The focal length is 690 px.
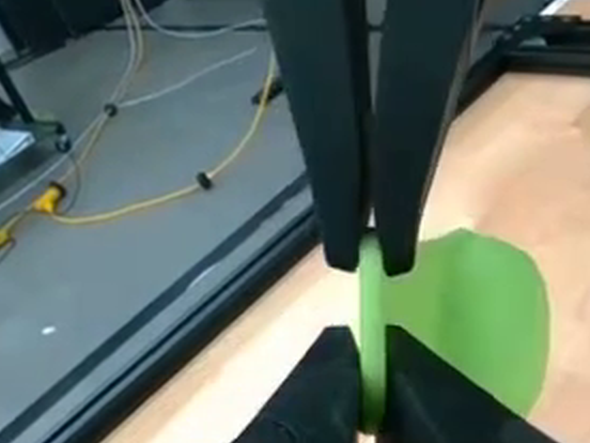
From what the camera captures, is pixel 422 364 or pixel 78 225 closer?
pixel 422 364

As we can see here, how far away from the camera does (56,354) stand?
2.045 metres

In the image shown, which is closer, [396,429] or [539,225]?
[396,429]

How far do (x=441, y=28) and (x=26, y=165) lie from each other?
3423mm

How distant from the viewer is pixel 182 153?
2.925m

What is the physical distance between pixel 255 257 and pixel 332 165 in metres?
0.417

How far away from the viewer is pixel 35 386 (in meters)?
1.945

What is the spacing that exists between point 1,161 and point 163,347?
303.5 centimetres

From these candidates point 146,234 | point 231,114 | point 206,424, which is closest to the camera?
point 206,424

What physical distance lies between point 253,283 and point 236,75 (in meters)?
3.070

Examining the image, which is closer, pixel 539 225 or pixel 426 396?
pixel 426 396

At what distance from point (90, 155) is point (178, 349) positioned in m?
2.906

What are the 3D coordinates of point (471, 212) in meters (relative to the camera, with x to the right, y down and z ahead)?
(0.130, -0.006, 0.512)

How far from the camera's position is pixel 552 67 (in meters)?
0.644

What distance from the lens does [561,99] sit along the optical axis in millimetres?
608

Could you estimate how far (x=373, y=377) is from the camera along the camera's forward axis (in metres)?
0.091

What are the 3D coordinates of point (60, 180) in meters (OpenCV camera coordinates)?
(-1.041, -0.180, 3.075)

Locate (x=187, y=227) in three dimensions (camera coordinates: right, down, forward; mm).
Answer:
(-378, 23, 2424)

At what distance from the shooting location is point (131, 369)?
458mm

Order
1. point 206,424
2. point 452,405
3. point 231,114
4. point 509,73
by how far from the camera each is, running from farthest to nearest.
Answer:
point 231,114, point 509,73, point 206,424, point 452,405

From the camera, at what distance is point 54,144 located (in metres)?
3.391

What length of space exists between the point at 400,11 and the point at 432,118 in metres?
0.015

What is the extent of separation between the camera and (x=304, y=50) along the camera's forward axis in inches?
3.94
